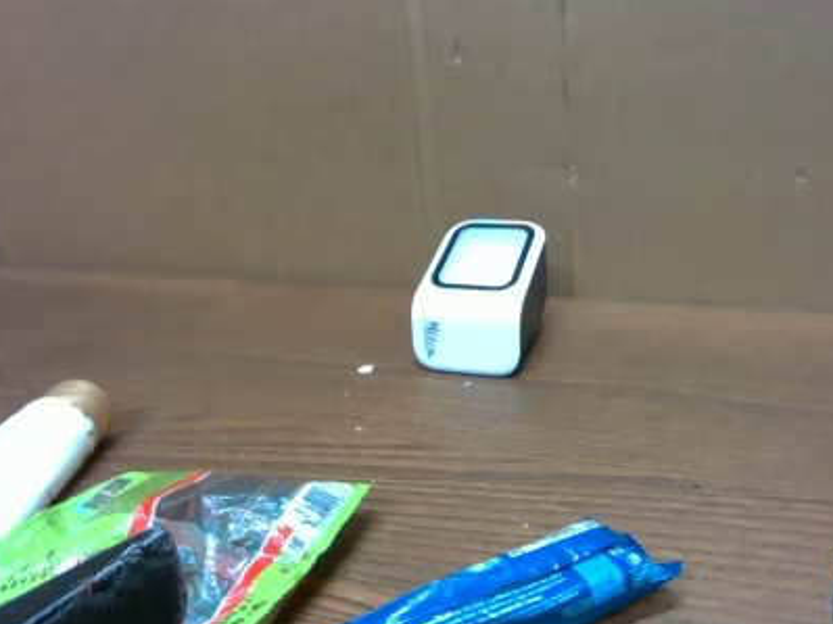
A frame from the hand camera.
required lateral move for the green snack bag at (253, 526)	left
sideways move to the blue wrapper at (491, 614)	left by 6 millimetres
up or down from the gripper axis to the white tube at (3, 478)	down
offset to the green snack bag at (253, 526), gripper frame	left by 131 millimetres, down by 171 millimetres, forward by 199 millimetres
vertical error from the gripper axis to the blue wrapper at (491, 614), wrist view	down by 152 millimetres
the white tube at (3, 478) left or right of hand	left
